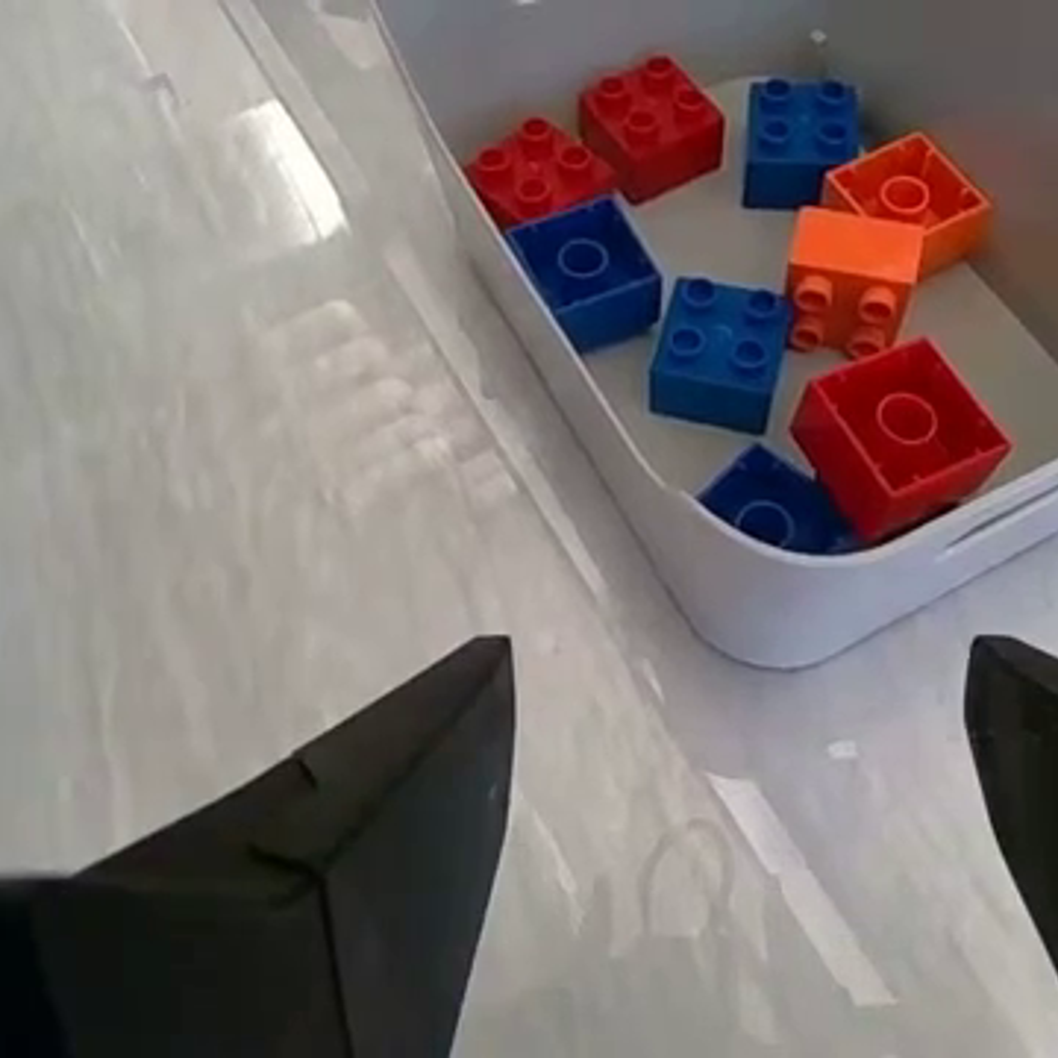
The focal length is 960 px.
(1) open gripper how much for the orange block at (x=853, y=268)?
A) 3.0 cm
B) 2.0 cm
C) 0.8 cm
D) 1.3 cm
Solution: A
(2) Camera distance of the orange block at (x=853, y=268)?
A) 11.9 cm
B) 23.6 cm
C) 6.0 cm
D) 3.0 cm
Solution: B
